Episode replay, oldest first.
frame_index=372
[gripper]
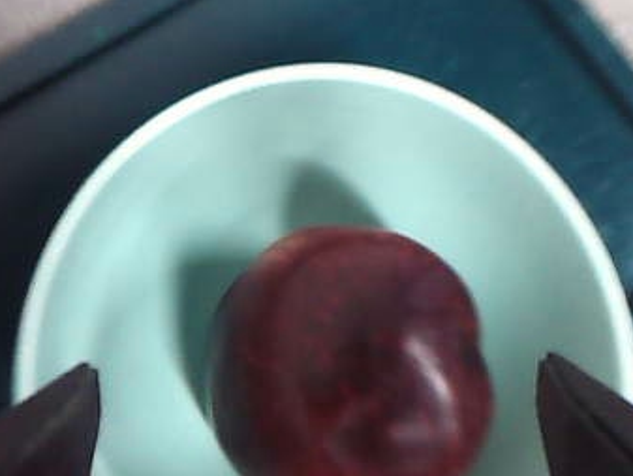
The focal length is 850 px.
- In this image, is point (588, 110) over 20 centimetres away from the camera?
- yes
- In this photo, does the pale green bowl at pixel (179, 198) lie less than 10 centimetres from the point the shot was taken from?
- no
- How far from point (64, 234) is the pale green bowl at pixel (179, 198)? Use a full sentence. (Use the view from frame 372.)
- distance from the pale green bowl at pixel (179, 198) to point (64, 234) is roughly 4.8 centimetres
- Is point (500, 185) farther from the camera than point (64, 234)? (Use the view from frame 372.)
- yes
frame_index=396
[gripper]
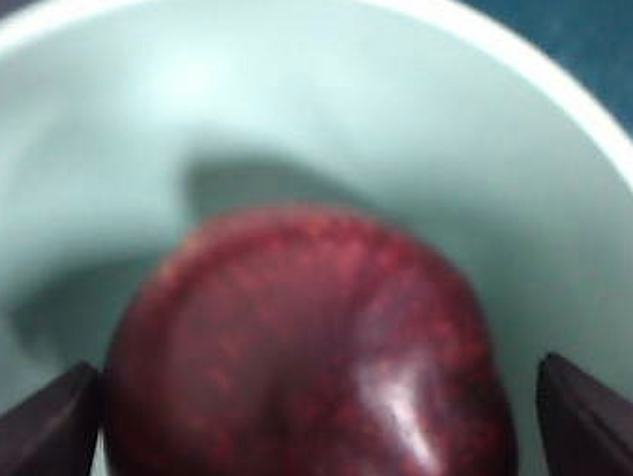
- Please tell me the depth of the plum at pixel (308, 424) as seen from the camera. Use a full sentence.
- As far as I can tell, the plum at pixel (308, 424) is 9.6 centimetres from the camera.
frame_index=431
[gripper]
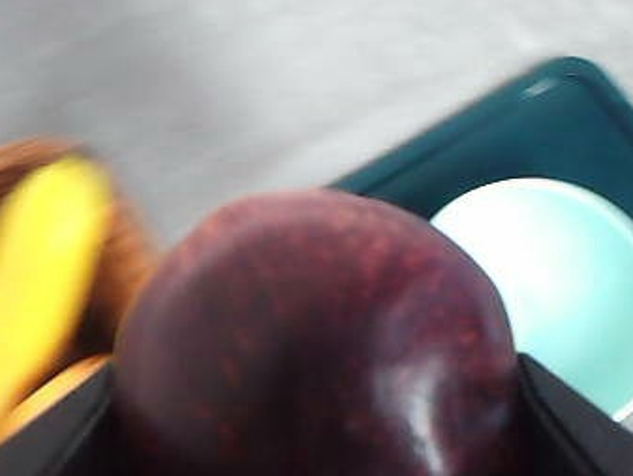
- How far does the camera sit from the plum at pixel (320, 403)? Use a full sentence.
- The distance from the camera to the plum at pixel (320, 403) is 9.1 centimetres.
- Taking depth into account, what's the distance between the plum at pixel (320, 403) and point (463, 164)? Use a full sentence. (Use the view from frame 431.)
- Measured point to point, the plum at pixel (320, 403) and point (463, 164) are 39.7 centimetres apart.
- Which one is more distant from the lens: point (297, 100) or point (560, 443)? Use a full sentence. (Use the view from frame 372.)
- Checking point (297, 100) against point (560, 443), the farther from the camera turns out to be point (297, 100).
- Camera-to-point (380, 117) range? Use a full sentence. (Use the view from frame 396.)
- From where the picture was taken, point (380, 117) is about 15.1 centimetres away.
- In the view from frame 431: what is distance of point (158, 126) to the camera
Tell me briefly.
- The range from the camera to point (158, 126) is 47.1 centimetres.
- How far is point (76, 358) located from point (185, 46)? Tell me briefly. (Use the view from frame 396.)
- The distance separating point (76, 358) and point (185, 46) is roughly 6.3 centimetres.
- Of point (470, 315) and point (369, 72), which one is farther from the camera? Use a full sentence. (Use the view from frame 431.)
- Of point (369, 72) and point (470, 315), the one sitting further away is point (369, 72).
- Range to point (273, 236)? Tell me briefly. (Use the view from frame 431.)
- Point (273, 236) lies at roughly 10.2 centimetres from the camera.
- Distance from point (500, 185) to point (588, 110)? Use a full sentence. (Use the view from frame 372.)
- Measured point to point, point (588, 110) and point (500, 185) are 7.4 centimetres apart.
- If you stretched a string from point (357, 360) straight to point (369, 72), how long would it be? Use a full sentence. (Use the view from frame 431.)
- A string stretched from point (357, 360) to point (369, 72) would measure 41.2 centimetres.
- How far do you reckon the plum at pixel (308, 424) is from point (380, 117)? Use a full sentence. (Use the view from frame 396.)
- Taking depth into account, the plum at pixel (308, 424) and point (380, 117) are 7.0 centimetres apart.
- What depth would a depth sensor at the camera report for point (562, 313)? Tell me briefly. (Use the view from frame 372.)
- From the lens, point (562, 313) is about 19.6 centimetres away.
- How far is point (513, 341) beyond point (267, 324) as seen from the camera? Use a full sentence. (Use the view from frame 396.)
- The depth offset of point (513, 341) relative to point (267, 324) is 5.5 centimetres.
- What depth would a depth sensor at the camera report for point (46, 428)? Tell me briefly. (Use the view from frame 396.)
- In camera coordinates, point (46, 428) has a depth of 10.4 centimetres.
